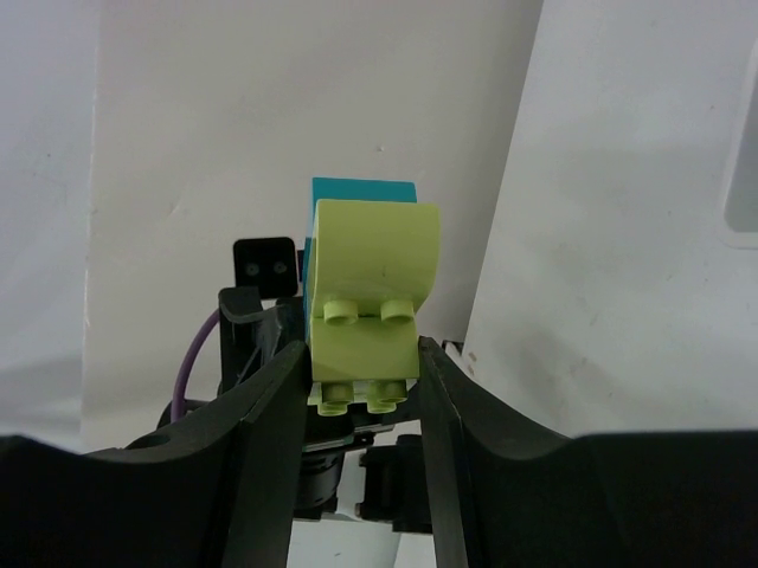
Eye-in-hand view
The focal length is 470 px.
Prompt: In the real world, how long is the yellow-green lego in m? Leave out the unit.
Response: 0.058

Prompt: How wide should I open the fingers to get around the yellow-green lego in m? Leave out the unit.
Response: 0.029

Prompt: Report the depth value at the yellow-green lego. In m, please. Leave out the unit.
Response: 0.121

